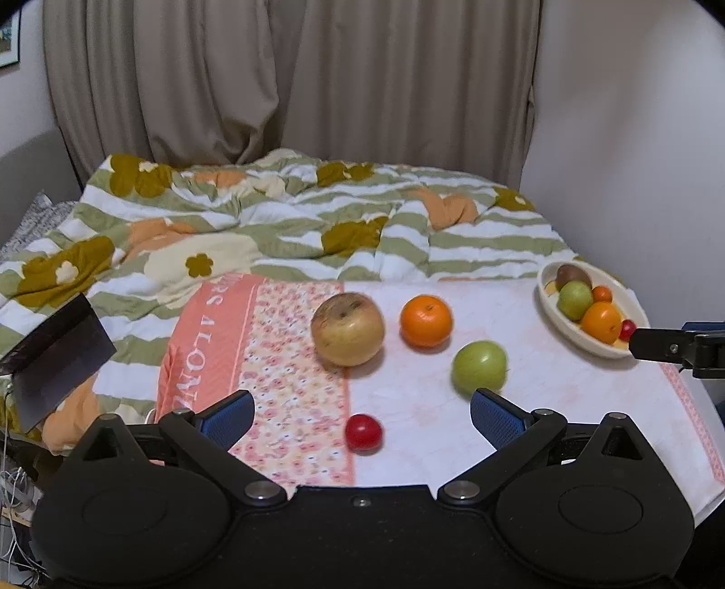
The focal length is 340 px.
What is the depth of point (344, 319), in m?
0.305
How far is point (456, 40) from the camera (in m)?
1.005
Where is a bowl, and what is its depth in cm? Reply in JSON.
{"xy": [562, 330], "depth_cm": 37.3}
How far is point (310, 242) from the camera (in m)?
0.811
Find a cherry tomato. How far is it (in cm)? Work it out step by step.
Position in the image: (364, 433)
Opposite edges: (344, 434), (384, 434)
Span in the image = 384 - 344 = 40 px
Physical span ≈ 3.3 cm
Distance = focal length * physical span / span in the image = 340 * 3.3 / 40 = 28.1 cm
